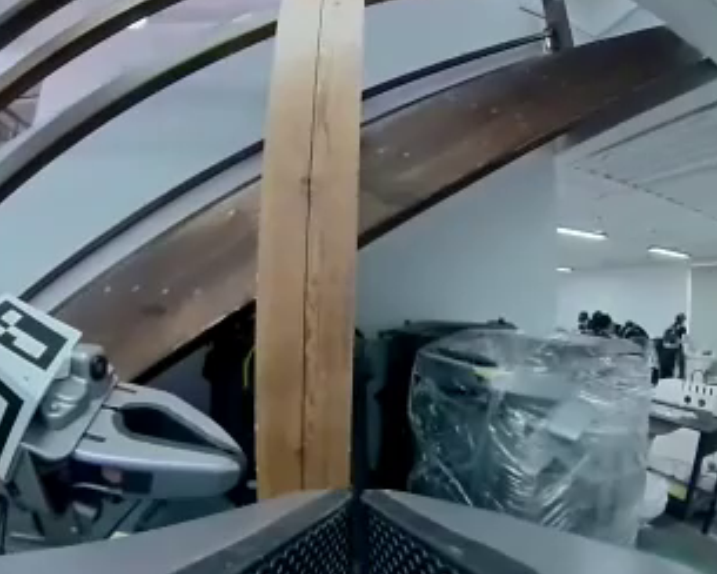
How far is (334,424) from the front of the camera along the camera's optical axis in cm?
53.3

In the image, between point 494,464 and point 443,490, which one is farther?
point 443,490

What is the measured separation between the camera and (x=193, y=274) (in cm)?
64.4

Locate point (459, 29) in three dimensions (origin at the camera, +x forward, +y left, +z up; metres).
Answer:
(2.272, -0.733, 1.901)

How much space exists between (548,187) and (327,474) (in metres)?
2.579

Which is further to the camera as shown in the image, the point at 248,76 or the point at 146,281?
the point at 248,76

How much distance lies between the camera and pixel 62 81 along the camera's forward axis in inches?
58.15

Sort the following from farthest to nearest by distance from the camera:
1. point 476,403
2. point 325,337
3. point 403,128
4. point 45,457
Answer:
point 476,403 > point 403,128 > point 325,337 > point 45,457

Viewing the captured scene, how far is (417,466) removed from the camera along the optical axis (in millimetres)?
1035

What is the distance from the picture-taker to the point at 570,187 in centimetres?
343.8

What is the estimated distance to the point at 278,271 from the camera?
524mm

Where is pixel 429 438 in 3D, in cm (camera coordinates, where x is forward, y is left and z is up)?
(101.3, -21.6, -46.1)

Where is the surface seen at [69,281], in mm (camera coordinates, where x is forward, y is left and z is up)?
(1717, 1657, 57)

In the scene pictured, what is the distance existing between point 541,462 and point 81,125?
1.217 meters

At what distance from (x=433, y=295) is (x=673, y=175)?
292.7 centimetres

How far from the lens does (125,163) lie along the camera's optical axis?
1.786m

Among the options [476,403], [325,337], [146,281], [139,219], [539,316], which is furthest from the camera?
[539,316]

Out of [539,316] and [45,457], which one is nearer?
[45,457]

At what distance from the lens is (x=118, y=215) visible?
1780mm

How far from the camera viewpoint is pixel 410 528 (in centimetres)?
7.7

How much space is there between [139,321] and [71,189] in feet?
5.745

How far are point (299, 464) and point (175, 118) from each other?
208.6cm

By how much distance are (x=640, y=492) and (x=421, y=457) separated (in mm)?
763
